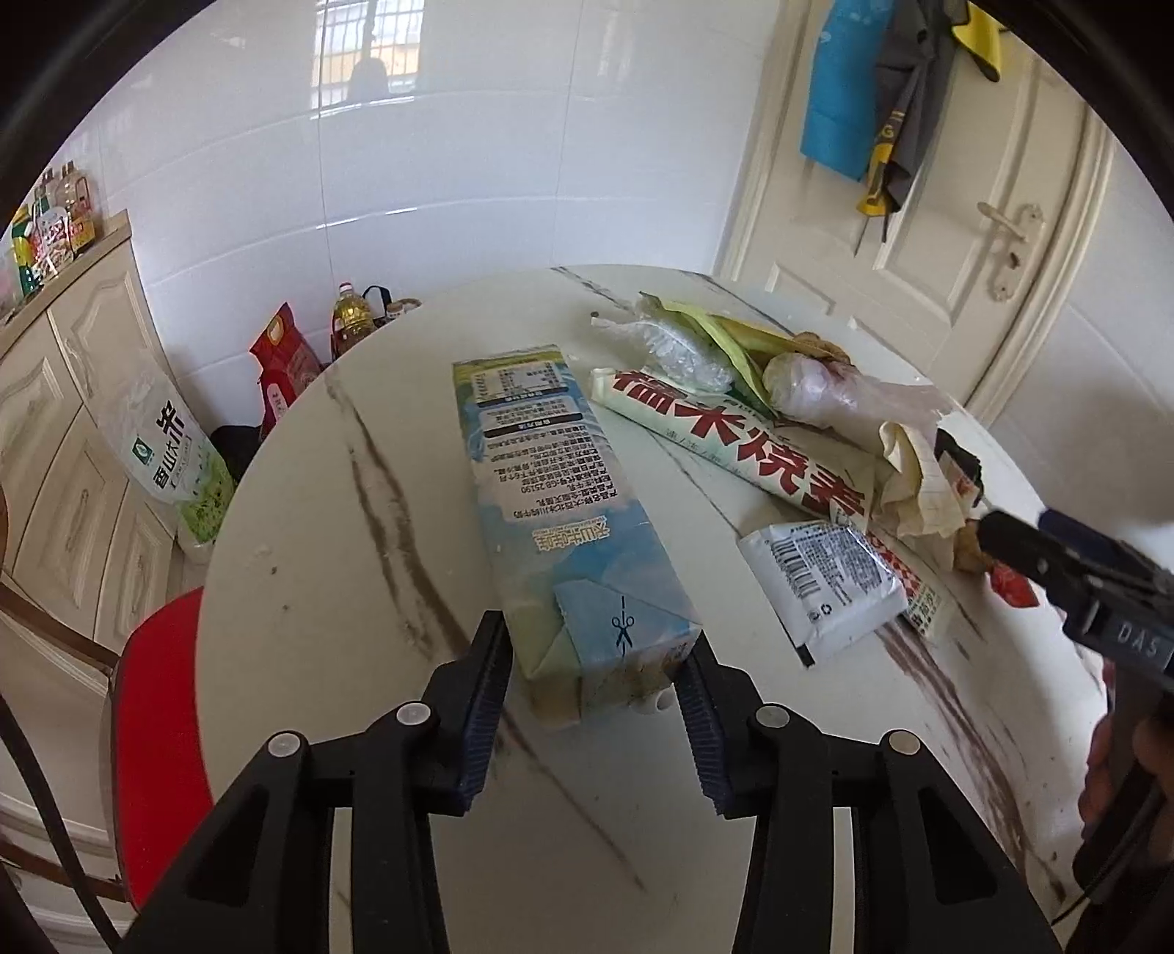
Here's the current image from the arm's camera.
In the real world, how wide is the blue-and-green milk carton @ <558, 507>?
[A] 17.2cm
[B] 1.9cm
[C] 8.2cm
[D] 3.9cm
[D]
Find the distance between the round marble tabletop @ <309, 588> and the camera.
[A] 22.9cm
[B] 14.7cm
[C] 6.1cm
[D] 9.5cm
[B]
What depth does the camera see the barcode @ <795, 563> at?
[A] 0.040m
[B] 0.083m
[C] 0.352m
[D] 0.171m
[D]
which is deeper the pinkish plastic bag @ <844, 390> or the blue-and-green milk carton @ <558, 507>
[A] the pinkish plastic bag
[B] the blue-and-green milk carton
[A]
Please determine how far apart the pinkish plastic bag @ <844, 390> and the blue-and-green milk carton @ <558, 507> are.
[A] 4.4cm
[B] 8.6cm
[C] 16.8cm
[C]
